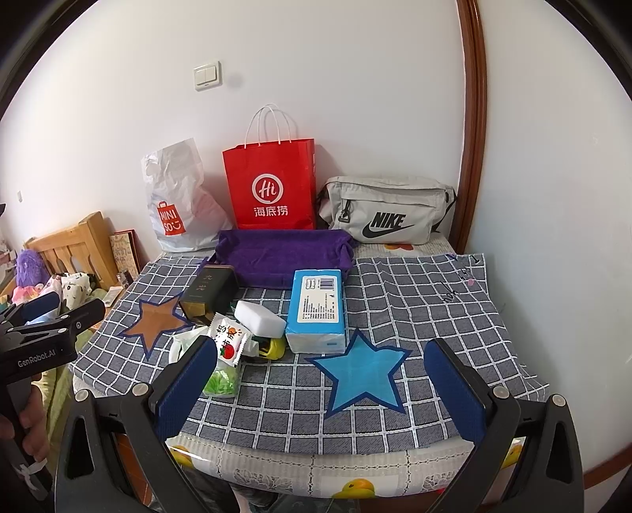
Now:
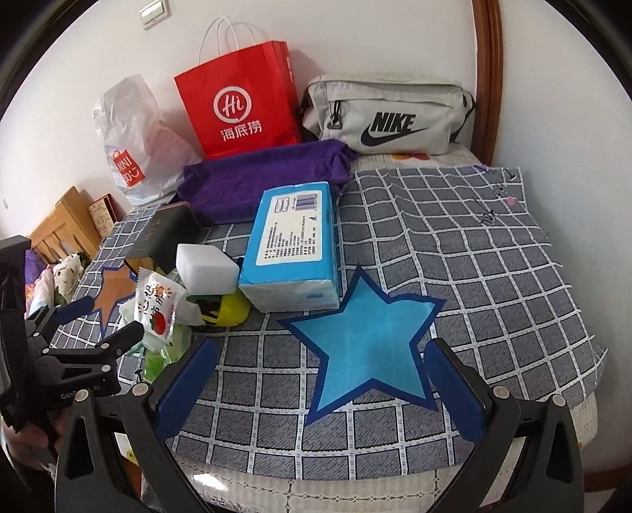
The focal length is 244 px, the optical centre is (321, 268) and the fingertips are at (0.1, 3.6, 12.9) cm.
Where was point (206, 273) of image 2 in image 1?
[267, 323]
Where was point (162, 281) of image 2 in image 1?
[233, 324]
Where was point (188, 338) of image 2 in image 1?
[240, 365]
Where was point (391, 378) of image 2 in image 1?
[376, 393]
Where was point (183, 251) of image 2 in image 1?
[245, 306]
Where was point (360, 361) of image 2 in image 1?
[358, 383]
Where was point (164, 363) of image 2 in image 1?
[220, 380]
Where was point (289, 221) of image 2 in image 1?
[316, 295]
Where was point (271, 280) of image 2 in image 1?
[307, 332]
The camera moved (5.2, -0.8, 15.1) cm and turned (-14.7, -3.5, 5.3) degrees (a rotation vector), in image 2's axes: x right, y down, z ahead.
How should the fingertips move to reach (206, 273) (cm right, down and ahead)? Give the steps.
Match in image 1: (267, 323)
Lens distortion: too large to triangulate
Estimated depth: about 20.4 cm
Right of the camera: about -10.4 cm
Down from the camera: about 0.5 cm
Offset = (right, down, depth) - fingertips = (-10.4, 0.5, 20.4) - (0.1, 3.6, 12.9) = (-10.5, -3.1, 7.5) cm
Is that point where the fingertips would close? no
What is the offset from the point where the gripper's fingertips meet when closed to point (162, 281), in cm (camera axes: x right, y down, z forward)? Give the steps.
Match in image 1: (233, 324)
Lens distortion: too large to triangulate
Estimated depth: about 20.1 cm
Right of the camera: about -15.4 cm
Down from the camera: about 1.3 cm
Offset = (right, down, depth) - fingertips = (-15.4, 1.3, 20.1) - (0.1, 3.6, 12.9) = (-15.5, -2.3, 7.2) cm
Is that point where the fingertips would close? no
